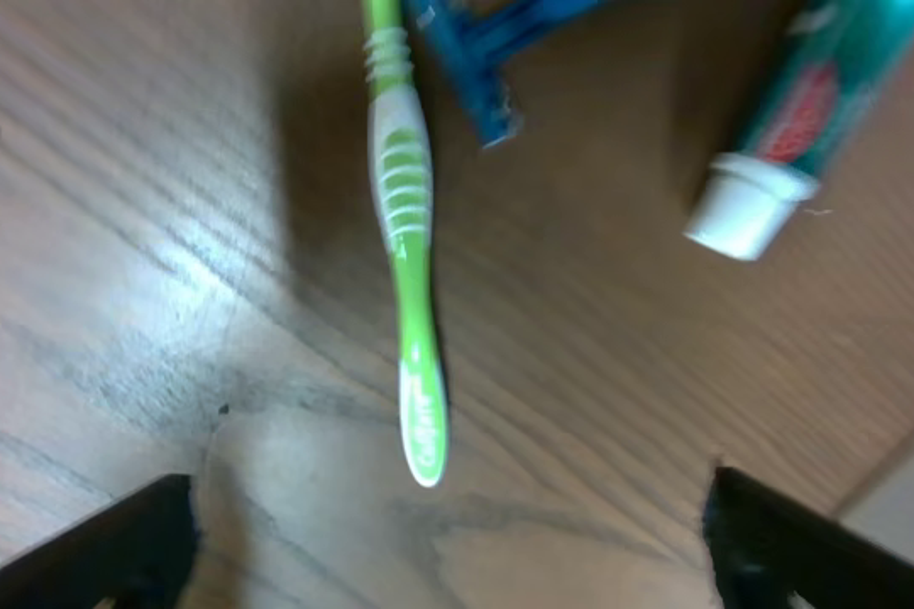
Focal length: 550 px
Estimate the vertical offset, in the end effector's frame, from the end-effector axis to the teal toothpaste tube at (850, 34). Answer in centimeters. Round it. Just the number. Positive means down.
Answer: -7
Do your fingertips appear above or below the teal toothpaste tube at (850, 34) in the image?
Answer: below
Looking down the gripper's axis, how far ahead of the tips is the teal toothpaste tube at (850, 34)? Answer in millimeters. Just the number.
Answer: 67
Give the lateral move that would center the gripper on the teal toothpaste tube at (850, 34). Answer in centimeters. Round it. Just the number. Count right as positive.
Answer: 9
